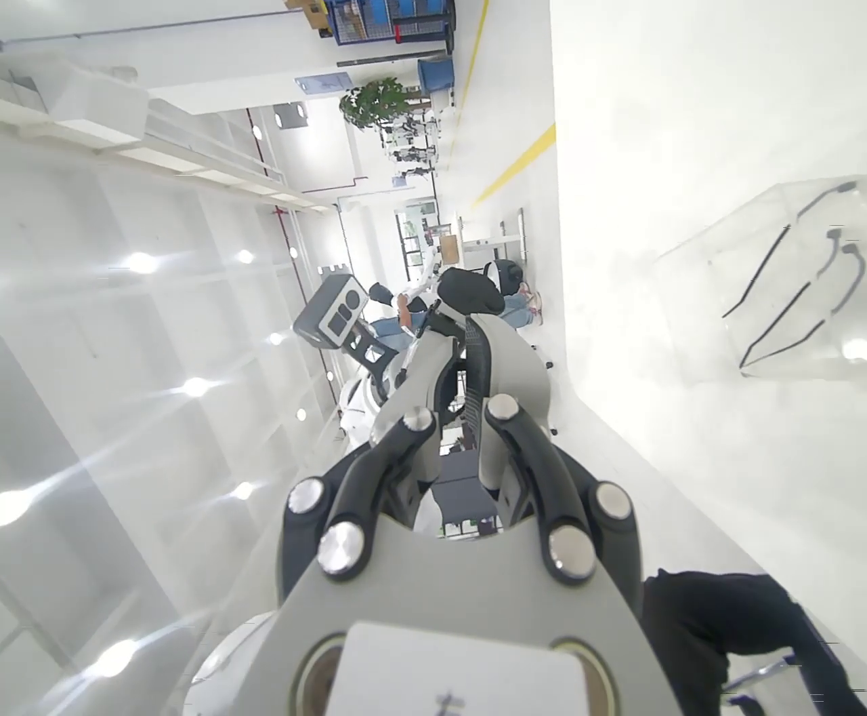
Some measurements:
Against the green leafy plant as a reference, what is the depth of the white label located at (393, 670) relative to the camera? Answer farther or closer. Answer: Closer
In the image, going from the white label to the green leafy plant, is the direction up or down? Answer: Up
